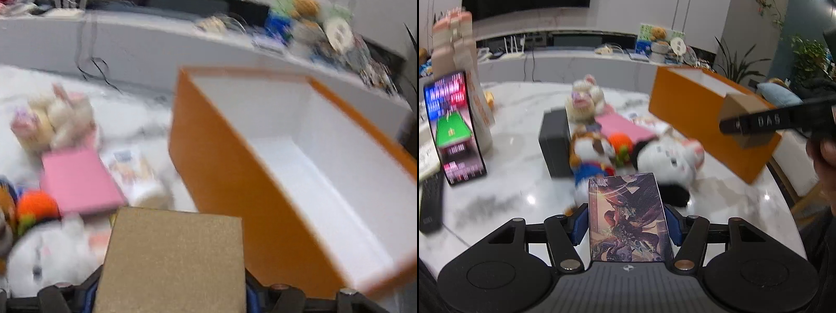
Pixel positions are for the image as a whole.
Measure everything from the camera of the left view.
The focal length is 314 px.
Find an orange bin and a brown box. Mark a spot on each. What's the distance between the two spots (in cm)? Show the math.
Orange bin: pixel (316, 183), depth ≈ 41.1 cm
Brown box: pixel (171, 270), depth ≈ 10.8 cm
Offset in the image plane ≈ 20.9 cm
Depth offset = 41.1 - 10.8 = 30.3 cm
Straight-line distance = sqrt(offset in the image plane^2 + depth offset^2) = sqrt(20.9^2 + 30.3^2) = 36.8 cm
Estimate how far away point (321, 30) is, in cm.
117.3
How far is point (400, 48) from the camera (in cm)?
118.5
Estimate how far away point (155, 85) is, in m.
1.463
